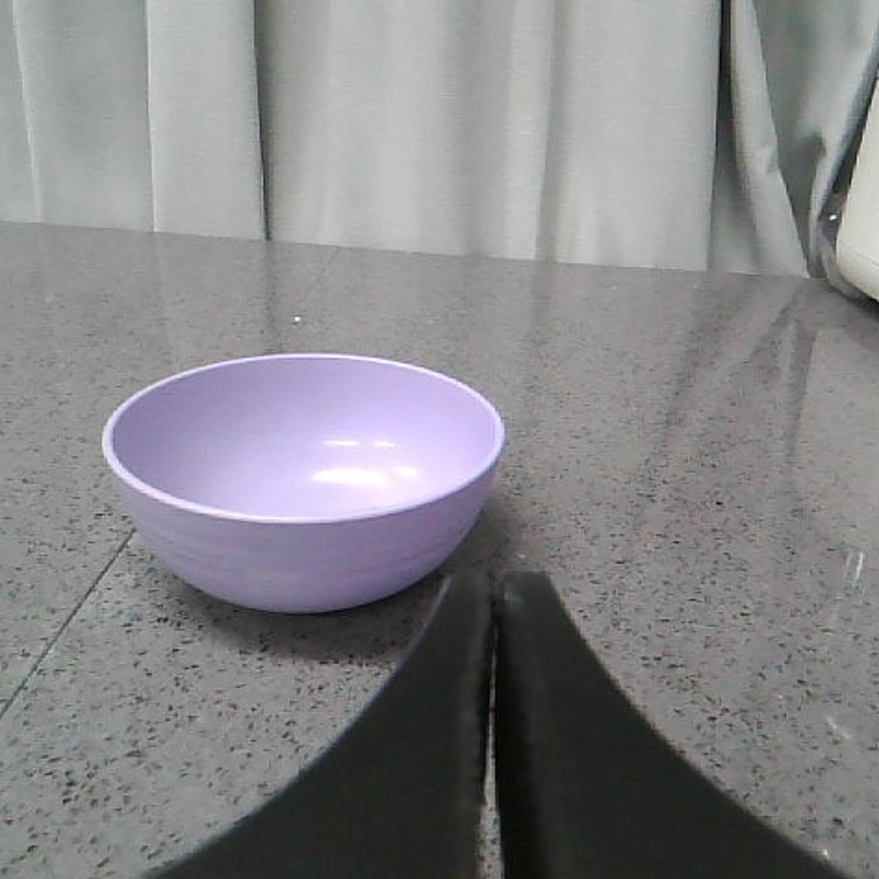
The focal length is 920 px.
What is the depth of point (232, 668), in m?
0.28
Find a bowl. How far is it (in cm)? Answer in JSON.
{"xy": [292, 483], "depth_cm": 35.8}
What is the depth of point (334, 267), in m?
0.71
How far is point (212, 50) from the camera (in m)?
0.72
